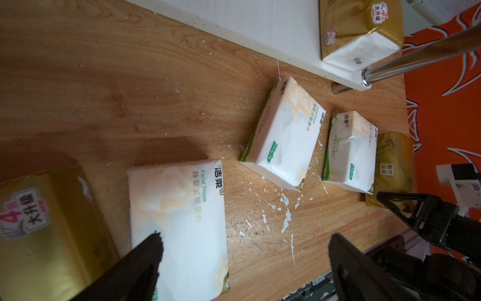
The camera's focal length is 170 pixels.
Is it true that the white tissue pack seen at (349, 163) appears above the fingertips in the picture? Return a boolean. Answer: True
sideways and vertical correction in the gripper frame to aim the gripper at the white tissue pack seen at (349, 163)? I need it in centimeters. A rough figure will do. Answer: 19 to the right and 7 down
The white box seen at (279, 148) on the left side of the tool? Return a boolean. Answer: False
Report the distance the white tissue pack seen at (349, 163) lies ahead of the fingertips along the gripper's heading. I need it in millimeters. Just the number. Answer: 190
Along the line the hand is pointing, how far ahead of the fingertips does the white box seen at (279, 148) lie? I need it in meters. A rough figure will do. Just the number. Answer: 0.13
